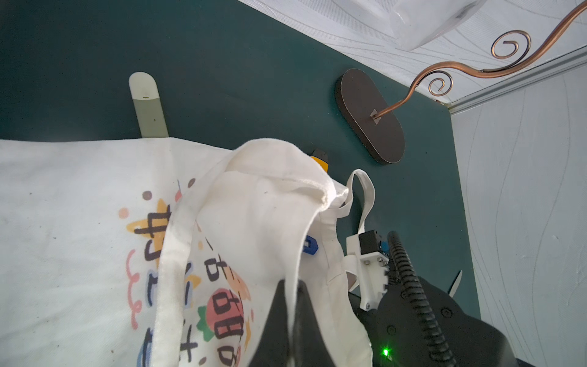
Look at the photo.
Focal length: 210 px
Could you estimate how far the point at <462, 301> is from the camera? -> 529 mm or so.
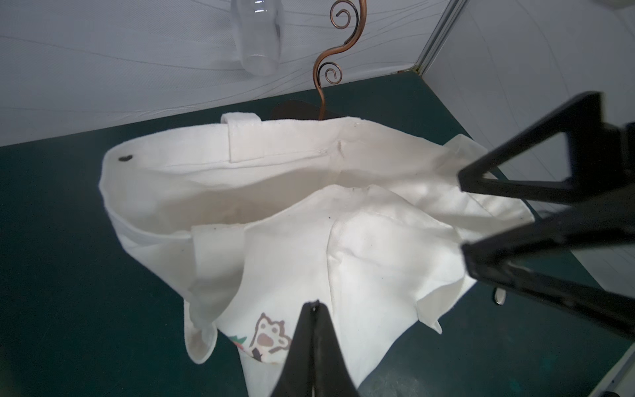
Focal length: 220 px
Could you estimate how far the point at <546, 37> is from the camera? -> 447 mm or so.
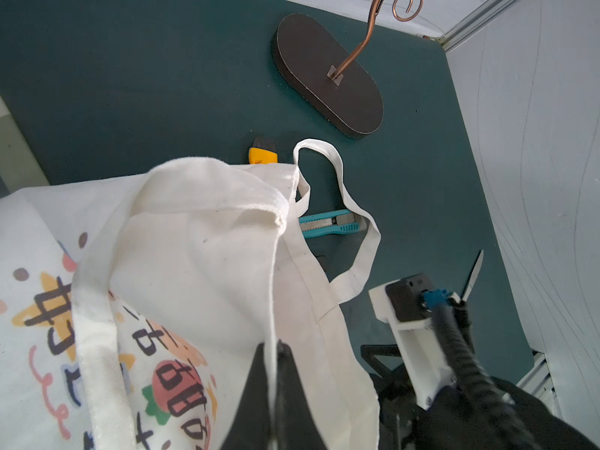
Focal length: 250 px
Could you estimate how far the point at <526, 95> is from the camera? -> 570 mm or so.
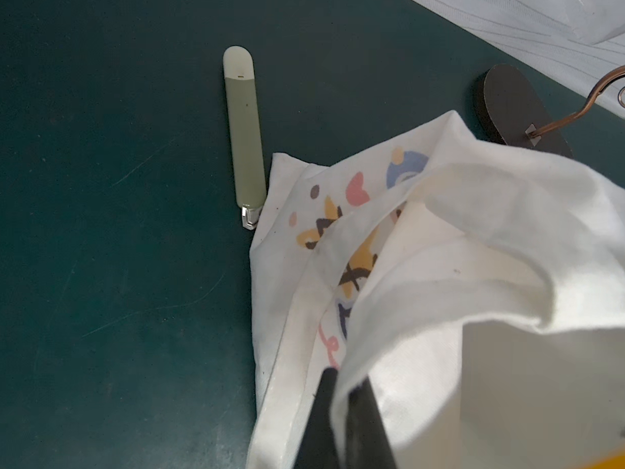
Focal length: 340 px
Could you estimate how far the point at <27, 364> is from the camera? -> 261 mm or so.
